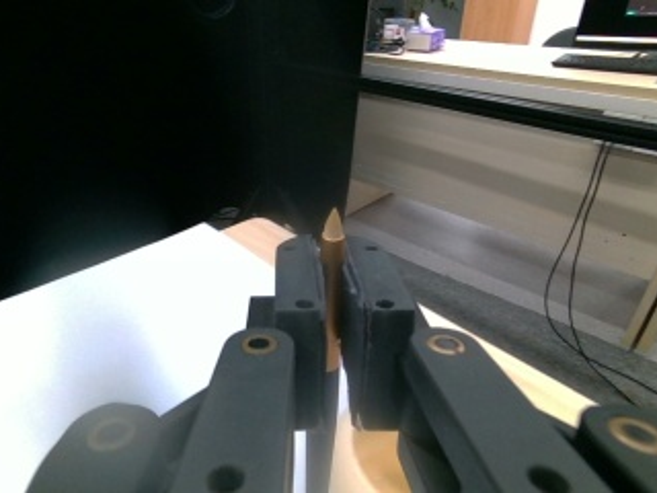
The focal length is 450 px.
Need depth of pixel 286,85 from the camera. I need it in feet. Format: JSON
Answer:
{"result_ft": 4.6}
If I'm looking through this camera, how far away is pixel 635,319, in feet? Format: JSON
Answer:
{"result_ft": 4.6}
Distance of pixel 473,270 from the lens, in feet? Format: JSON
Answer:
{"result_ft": 5.8}
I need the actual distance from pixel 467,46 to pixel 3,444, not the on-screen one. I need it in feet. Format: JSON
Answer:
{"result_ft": 6.2}
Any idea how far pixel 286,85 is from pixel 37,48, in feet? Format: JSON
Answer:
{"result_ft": 2.3}
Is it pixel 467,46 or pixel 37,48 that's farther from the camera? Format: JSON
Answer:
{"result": "pixel 467,46"}
